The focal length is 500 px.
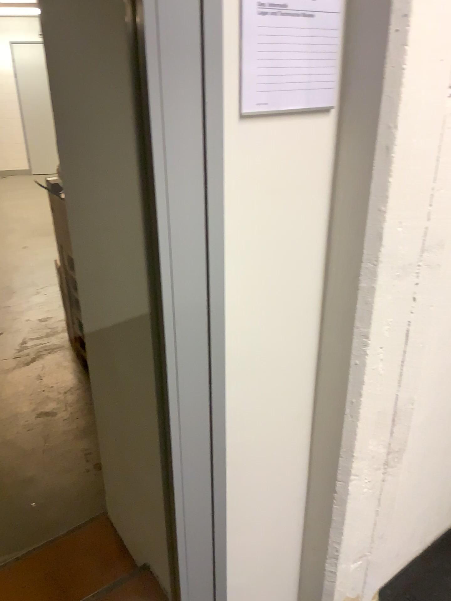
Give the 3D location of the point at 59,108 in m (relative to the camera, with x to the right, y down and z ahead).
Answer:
(-0.45, -0.50, 1.35)

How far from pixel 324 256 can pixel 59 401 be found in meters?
2.48

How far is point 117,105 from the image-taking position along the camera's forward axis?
108cm

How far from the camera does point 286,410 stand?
3.98 ft

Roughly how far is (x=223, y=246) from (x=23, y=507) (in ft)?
6.68

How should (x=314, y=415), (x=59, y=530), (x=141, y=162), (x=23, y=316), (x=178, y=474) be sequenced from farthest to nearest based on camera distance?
1. (x=23, y=316)
2. (x=59, y=530)
3. (x=314, y=415)
4. (x=178, y=474)
5. (x=141, y=162)

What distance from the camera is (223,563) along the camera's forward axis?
126 cm

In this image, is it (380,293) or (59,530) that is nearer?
(380,293)

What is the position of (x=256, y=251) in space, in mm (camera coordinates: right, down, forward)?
(61, -83, 967)

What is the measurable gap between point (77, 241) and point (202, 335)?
28.7 inches

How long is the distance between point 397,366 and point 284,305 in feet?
1.13

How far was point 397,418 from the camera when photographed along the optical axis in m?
1.30

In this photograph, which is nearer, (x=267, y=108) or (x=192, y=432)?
(x=267, y=108)

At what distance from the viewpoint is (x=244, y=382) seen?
3.53ft

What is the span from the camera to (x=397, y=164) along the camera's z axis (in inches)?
36.7

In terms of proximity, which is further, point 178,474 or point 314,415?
point 314,415

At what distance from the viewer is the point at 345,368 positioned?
3.72 feet

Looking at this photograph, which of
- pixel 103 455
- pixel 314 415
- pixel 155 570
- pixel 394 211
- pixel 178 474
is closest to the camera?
pixel 394 211

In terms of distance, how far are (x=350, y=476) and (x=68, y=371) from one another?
2.48 metres

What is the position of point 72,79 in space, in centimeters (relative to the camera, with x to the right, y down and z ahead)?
(-39, -55, 127)

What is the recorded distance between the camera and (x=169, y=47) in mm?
724

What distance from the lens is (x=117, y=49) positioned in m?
1.03

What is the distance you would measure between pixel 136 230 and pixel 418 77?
2.17 ft
